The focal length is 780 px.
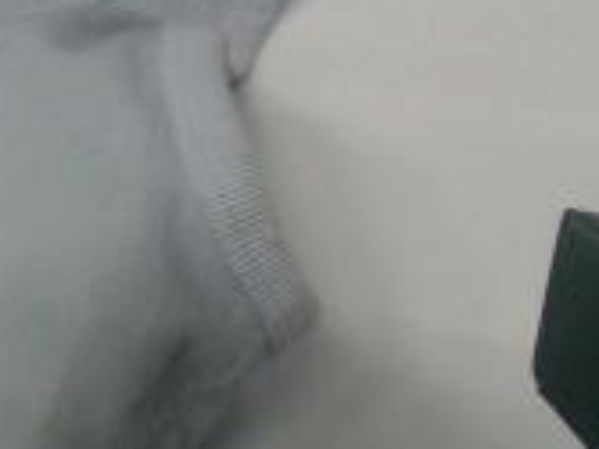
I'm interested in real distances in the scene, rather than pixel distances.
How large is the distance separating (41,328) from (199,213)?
43mm

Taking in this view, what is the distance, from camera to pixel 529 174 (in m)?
0.208

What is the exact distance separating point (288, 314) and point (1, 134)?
0.288 feet

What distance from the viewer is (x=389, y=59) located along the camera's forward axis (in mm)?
234

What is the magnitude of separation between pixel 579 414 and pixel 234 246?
0.089 meters

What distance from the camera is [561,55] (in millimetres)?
233

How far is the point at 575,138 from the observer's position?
214 mm

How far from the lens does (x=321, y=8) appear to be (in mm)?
248

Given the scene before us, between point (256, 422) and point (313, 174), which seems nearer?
point (256, 422)

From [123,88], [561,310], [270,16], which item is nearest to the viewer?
[561,310]

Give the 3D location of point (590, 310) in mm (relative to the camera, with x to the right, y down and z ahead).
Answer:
(31, 10, 94)

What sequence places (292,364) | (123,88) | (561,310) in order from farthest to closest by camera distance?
(123,88) → (292,364) → (561,310)

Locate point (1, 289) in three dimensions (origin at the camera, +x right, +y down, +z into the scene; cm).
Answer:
(-6.7, 1.5, 16.7)

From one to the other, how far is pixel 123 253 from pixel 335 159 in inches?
2.68

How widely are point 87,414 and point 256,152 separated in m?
0.091

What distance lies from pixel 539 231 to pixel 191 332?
87 mm

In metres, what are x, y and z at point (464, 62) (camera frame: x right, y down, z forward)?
(0.045, -0.046, 0.232)

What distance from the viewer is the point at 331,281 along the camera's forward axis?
0.189 meters

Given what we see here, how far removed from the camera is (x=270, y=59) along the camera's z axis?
0.773 feet

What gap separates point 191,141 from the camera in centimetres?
18.2

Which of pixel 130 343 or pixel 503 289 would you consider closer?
pixel 130 343

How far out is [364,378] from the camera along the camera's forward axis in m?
0.174

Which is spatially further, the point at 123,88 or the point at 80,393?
the point at 123,88
